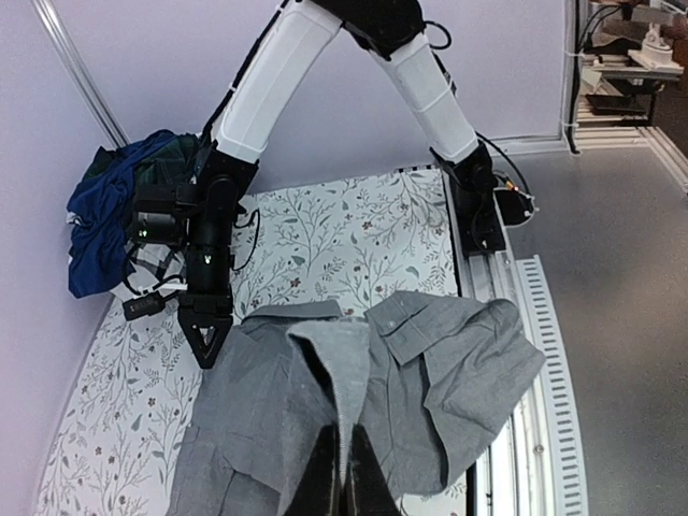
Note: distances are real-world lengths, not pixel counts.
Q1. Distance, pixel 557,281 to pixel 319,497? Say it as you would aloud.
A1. Fifty-one centimetres.

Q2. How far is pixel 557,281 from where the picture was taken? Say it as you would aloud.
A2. Forty-seven centimetres.

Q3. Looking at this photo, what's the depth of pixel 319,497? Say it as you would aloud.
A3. Six centimetres.

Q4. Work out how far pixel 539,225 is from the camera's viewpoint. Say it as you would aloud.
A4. Fifty-four centimetres.

